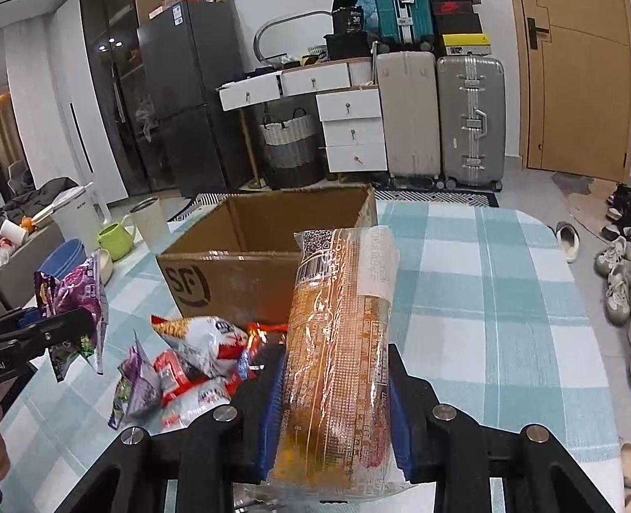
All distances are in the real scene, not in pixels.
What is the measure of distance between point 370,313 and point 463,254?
35.9 centimetres

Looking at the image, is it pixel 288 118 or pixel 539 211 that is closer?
pixel 539 211

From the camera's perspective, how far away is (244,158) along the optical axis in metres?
2.429

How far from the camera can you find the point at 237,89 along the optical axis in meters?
1.917

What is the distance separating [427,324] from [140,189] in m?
3.393

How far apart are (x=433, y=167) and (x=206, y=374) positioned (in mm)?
1864

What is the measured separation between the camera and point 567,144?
68.43 inches

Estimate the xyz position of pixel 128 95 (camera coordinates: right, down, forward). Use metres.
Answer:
(-1.769, -1.533, 2.318)

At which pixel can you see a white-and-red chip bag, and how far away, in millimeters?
(202,332), 280 millimeters

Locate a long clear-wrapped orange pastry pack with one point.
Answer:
[342,352]

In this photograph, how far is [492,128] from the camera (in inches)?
59.35

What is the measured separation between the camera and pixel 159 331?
0.281 m

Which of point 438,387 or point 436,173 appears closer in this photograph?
point 438,387

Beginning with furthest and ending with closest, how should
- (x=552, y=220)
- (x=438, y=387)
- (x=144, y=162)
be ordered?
(x=144, y=162)
(x=552, y=220)
(x=438, y=387)

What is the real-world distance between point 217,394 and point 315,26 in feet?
7.956

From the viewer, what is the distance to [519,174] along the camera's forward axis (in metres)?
1.907

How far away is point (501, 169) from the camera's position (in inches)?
63.74

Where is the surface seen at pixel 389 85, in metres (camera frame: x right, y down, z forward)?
(0.413, -0.998, 1.612)

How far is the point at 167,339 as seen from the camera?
0.922ft
